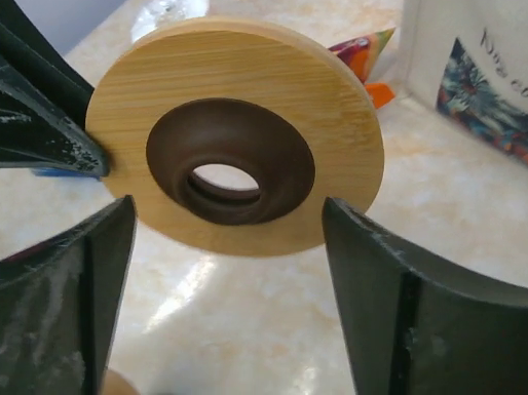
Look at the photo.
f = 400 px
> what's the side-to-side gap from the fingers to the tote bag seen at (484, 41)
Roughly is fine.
Right: 7 inches.
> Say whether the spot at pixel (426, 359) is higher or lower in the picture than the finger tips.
Lower.
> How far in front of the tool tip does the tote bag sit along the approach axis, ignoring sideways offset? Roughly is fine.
6 inches.
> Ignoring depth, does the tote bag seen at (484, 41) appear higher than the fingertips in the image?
Yes.
